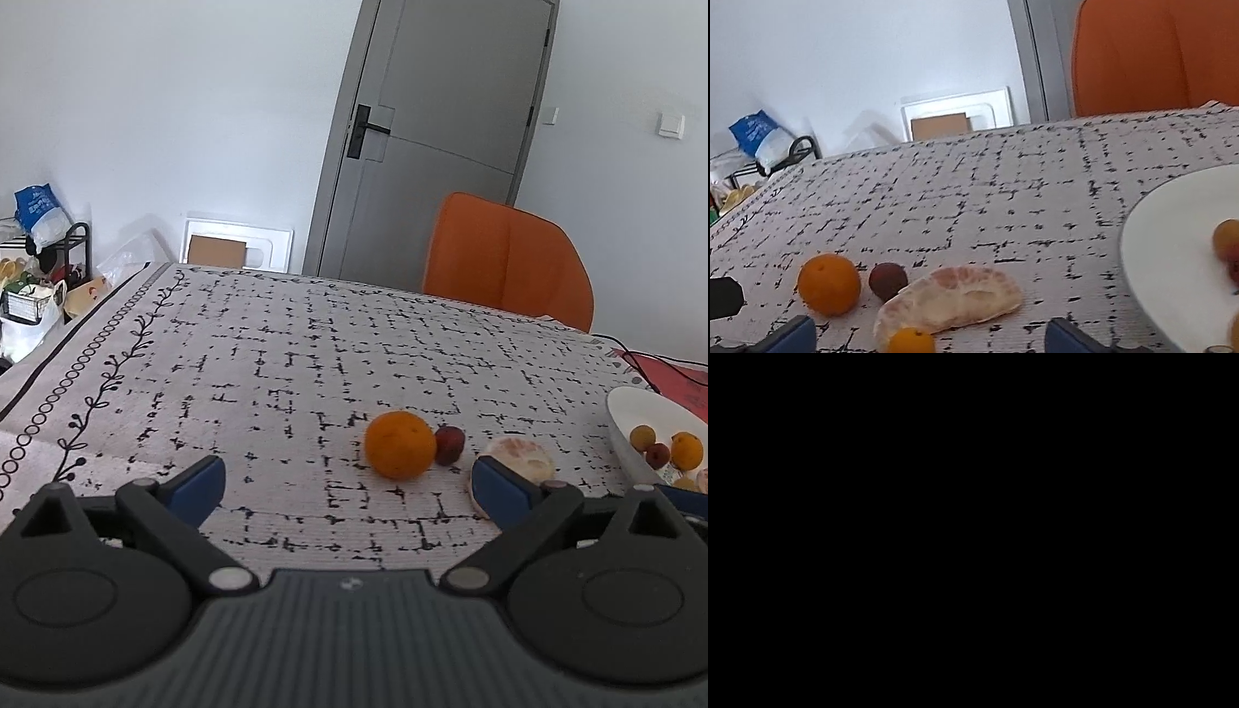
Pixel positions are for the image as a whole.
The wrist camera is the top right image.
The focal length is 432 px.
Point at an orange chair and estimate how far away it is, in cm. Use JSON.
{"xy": [1185, 52], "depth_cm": 65.6}
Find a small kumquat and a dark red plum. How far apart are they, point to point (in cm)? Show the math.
Small kumquat: at (911, 350), depth ≈ 20.9 cm
Dark red plum: at (886, 281), depth ≈ 27.2 cm
Difference in the image plane ≈ 3.2 cm
Depth difference = 27.2 - 20.9 = 6.3 cm
Straight-line distance = √(difference in the image plane² + depth difference²) = √(3.2² + 6.3²) = 7.1 cm
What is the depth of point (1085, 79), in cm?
64.1
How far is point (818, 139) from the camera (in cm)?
199.1
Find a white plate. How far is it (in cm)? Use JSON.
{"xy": [1176, 213], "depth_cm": 23.3}
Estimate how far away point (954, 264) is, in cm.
29.7
